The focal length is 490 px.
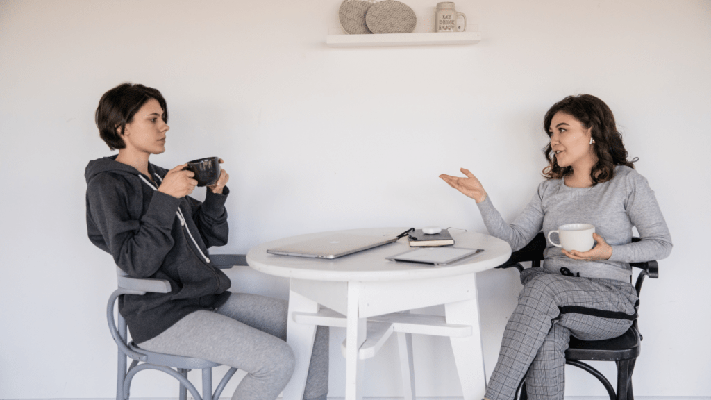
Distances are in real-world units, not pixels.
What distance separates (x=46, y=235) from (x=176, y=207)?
3.61 ft

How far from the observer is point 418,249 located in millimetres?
1354

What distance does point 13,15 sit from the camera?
6.82 feet

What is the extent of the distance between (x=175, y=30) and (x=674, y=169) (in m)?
2.15

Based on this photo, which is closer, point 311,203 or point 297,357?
point 297,357

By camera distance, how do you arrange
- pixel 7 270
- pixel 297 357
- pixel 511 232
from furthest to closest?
pixel 7 270
pixel 511 232
pixel 297 357

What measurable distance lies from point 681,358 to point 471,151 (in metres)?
1.24

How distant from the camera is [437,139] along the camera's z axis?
2.04m

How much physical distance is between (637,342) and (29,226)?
2357mm

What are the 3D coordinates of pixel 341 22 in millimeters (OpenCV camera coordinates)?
(-57, -713, 1963)

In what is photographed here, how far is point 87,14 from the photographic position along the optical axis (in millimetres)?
2076

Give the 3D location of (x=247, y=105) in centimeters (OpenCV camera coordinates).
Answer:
(-46, -40, 206)

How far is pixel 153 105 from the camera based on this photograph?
1660 millimetres

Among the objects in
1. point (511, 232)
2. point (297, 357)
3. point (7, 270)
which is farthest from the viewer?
point (7, 270)

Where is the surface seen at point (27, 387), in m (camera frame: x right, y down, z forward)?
(-1.45, 0.83, 2.16)

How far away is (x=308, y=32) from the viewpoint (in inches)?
80.2

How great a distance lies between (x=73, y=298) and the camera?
7.00ft

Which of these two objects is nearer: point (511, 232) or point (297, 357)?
point (297, 357)

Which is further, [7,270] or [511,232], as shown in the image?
[7,270]

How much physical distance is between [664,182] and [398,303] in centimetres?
143

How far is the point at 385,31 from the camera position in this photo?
1.93 m

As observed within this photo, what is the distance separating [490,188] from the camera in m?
2.05

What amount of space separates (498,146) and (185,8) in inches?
56.7
